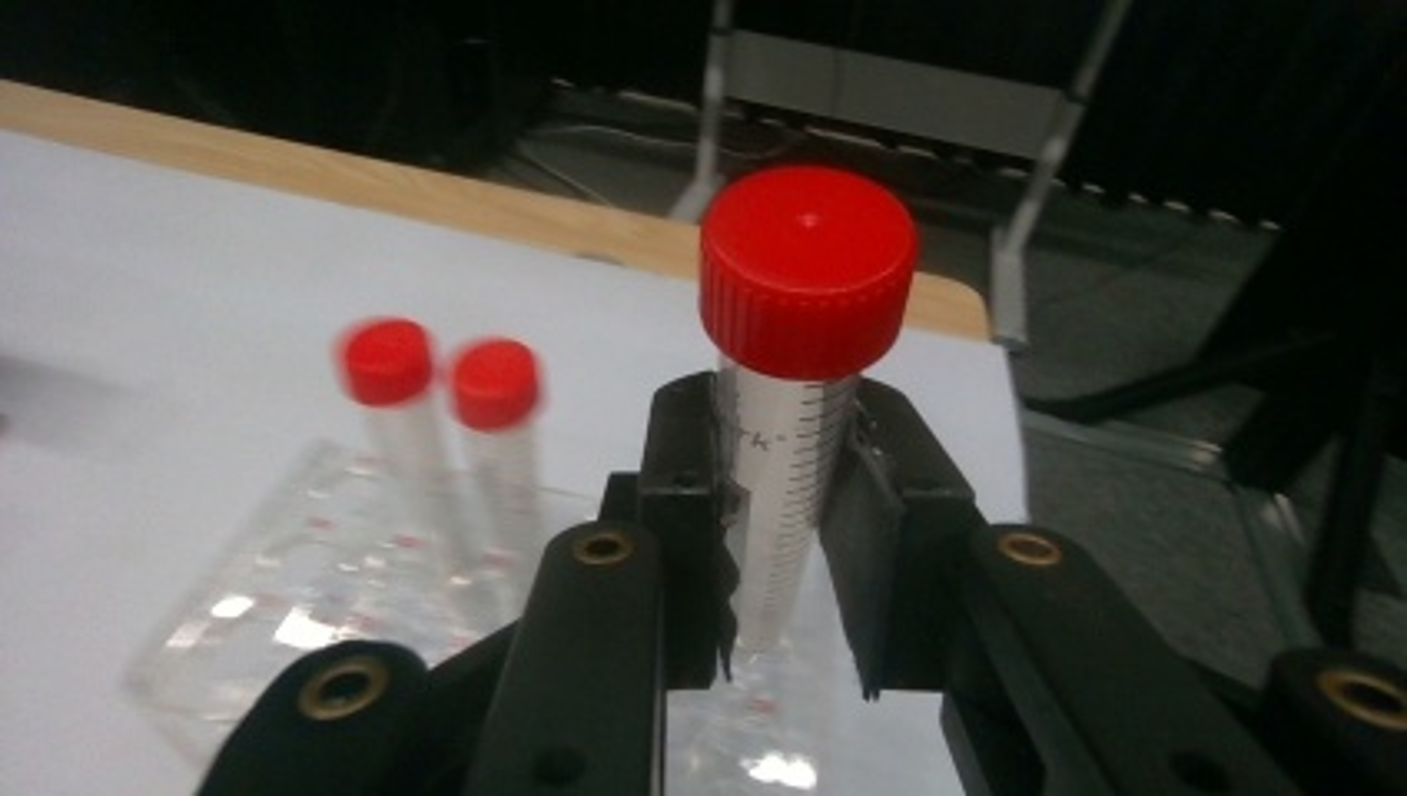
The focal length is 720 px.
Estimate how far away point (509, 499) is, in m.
0.18
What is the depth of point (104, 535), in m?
0.26
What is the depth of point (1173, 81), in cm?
177.6
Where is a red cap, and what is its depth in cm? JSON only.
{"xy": [808, 230], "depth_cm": 6.0}
